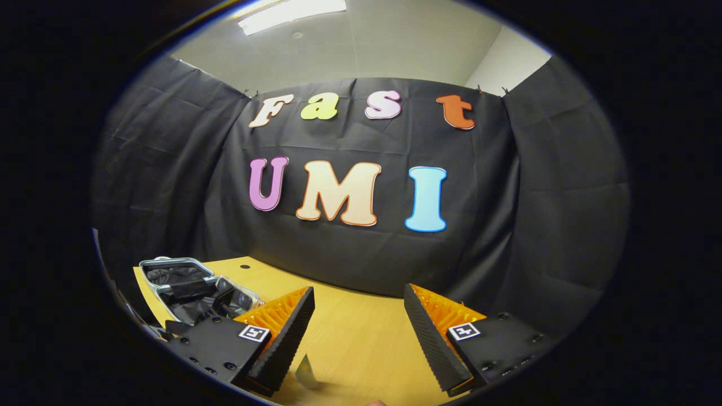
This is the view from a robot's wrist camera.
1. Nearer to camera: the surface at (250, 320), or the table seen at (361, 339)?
the surface at (250, 320)
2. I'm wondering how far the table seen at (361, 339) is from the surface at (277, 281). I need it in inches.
about 19.0 in
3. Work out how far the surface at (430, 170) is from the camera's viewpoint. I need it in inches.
about 28.5 in
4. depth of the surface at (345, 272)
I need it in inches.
about 29.2 in
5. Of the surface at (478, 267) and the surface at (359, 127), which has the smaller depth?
the surface at (478, 267)
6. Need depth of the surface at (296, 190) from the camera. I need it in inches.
about 31.7 in
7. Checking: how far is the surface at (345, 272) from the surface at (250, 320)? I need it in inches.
about 27.8 in
